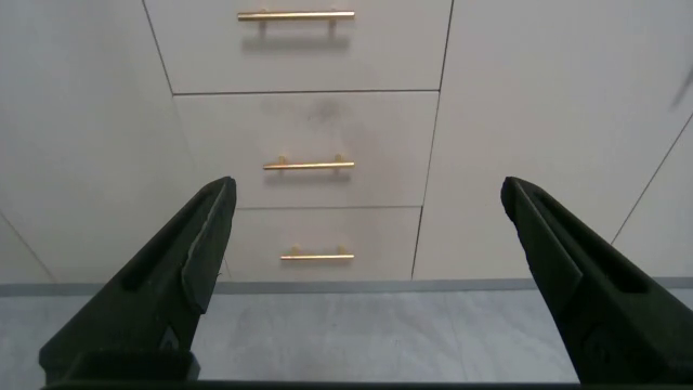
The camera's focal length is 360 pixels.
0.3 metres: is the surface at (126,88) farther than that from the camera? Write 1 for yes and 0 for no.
1
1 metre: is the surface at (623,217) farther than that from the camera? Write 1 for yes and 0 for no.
0
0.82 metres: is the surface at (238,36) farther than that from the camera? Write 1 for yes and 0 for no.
0
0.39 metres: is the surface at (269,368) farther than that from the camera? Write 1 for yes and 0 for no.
1
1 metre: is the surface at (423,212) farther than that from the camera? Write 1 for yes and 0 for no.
0
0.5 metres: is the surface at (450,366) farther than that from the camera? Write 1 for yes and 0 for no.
1
